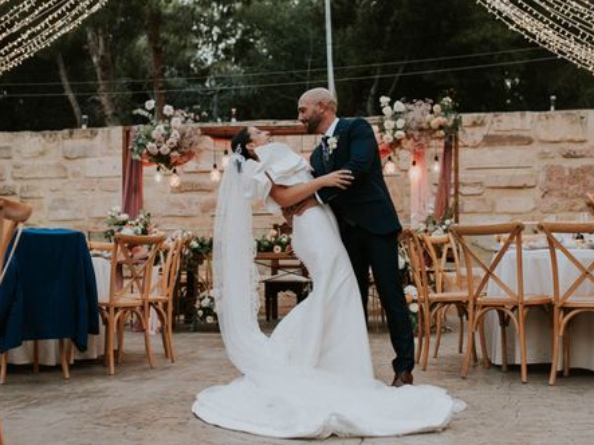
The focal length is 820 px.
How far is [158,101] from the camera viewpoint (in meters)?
15.2

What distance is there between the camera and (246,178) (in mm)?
4274

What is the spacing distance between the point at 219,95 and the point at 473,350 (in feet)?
39.0

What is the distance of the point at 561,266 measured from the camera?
5.09 m

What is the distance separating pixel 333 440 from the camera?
3.30 meters

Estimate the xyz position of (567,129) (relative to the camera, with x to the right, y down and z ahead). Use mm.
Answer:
(3245, -1116, 9899)

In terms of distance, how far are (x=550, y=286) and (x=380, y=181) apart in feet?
4.95

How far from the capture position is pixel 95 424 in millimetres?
3628

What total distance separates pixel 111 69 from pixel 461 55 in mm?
6669

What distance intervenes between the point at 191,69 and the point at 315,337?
1365 cm

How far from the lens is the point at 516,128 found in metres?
9.94

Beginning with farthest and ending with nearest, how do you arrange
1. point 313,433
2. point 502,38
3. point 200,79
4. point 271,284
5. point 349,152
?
point 200,79 → point 502,38 → point 271,284 → point 349,152 → point 313,433

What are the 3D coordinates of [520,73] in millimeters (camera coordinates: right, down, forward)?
(3986, -2660, 14725)

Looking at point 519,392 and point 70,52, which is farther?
point 70,52

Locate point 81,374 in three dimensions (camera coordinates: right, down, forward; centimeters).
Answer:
(-140, 98, 531)

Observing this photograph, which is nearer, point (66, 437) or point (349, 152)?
point (66, 437)

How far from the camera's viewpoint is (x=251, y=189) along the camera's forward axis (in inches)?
168

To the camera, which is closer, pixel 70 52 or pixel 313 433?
pixel 313 433

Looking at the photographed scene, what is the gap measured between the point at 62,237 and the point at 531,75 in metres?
11.4

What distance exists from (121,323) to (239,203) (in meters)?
1.89

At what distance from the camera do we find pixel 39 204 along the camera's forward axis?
10.6 meters

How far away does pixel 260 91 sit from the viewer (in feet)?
54.2

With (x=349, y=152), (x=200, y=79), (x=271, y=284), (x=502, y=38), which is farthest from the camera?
(x=200, y=79)
